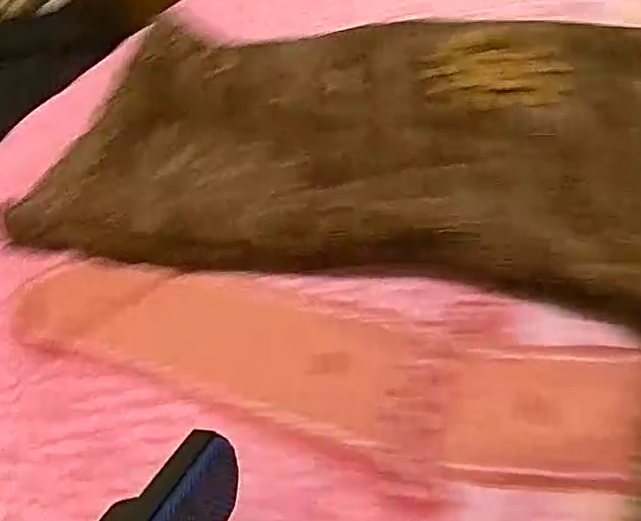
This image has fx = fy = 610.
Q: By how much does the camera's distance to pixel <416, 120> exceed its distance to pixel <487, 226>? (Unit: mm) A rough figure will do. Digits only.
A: 42
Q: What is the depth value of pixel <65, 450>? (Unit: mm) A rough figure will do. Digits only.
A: 155
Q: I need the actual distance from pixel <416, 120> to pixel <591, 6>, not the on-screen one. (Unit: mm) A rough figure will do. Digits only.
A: 136
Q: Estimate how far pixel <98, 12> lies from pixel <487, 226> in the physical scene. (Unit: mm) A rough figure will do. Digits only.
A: 1554
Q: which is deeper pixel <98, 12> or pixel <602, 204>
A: pixel <98, 12>
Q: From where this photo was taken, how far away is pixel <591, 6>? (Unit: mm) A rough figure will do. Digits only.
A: 265
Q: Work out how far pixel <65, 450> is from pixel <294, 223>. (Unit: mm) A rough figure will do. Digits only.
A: 94
